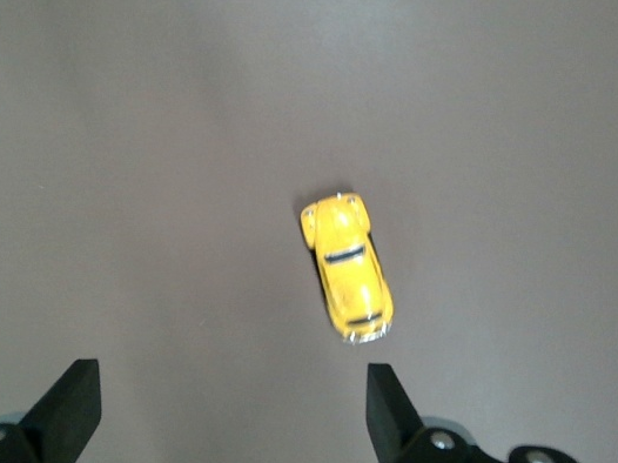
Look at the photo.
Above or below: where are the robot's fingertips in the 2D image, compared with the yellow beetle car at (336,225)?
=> below
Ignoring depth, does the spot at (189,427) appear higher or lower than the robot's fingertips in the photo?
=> lower
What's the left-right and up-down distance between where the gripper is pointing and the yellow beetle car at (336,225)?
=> right: 5.9 centimetres, then up: 3.0 centimetres
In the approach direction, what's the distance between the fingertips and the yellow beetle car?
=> 15.1 centimetres
